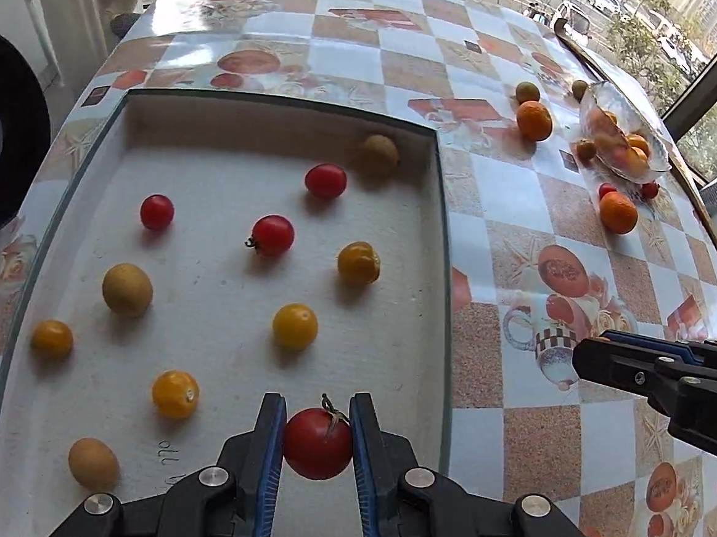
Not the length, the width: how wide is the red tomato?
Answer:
2.3 centimetres
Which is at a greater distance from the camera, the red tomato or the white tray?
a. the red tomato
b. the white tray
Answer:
b. the white tray
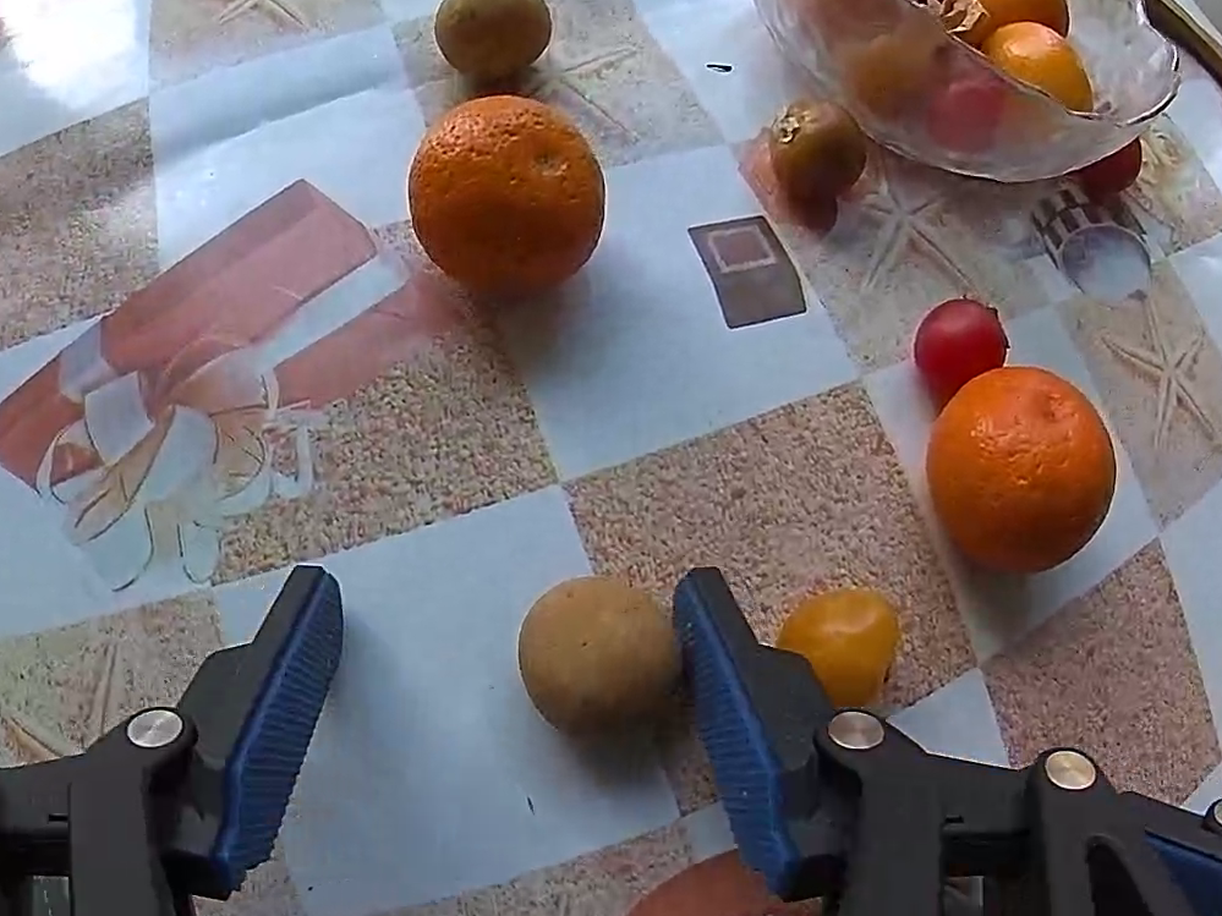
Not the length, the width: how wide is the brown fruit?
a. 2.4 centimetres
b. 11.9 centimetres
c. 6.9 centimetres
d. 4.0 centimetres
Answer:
a. 2.4 centimetres
